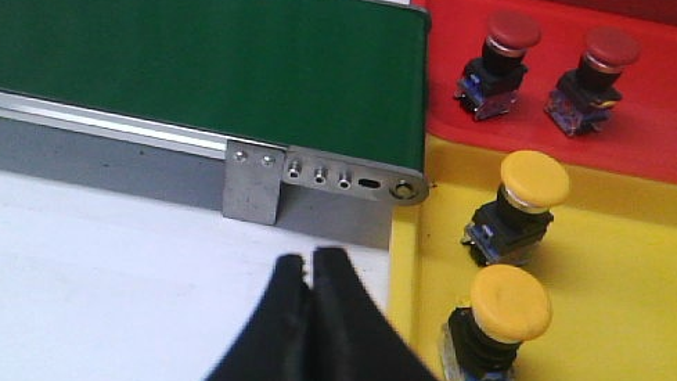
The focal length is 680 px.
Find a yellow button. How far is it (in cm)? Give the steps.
Position in the image: (511, 308)
Edge pixels: (471, 304), (550, 304)
Span in the image = 550 − 471 = 79 px
Real span ≈ 3.7 cm
Distance = focal length × real span / span in the image = 680 × 3.7 / 79 = 31.8 cm
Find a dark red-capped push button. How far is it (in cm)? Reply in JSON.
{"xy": [612, 47], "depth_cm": 46.1}
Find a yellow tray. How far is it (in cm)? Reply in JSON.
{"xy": [637, 377], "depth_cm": 37.6}
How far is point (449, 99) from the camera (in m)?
0.521
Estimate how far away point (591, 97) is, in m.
0.480
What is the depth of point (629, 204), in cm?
45.0
